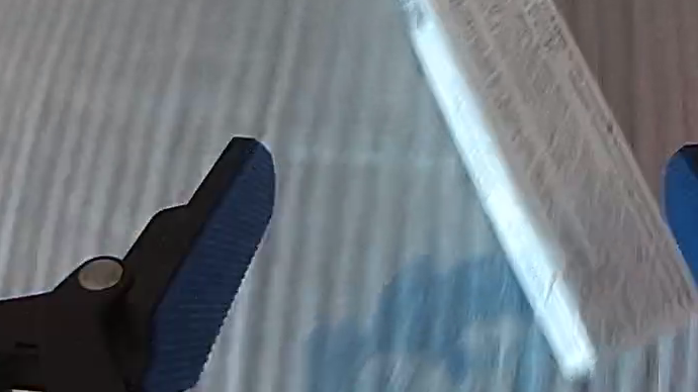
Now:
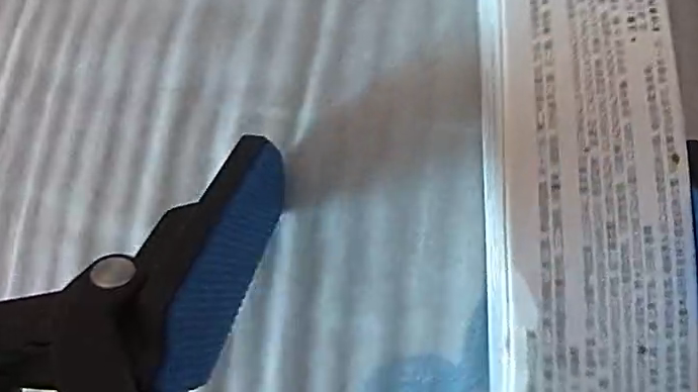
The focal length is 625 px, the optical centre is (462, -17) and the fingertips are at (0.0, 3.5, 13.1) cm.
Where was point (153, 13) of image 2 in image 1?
[152, 60]
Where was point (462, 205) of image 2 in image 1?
[379, 212]
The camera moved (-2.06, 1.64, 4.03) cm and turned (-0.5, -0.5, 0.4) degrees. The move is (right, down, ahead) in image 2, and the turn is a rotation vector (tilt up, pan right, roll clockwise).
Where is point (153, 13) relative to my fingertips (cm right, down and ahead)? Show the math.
Same point in image 1: (152, 60)
Lens distortion: too large to triangulate
Depth ≈ 13.9 cm
Right of the camera ≈ -7.5 cm
Down from the camera ≈ 0.7 cm
Offset = (right, down, depth) − fingertips = (-7.5, 0.7, 13.9) − (0.0, 3.5, 13.1) = (-7.5, -2.8, 0.8) cm
Between the fingers? no
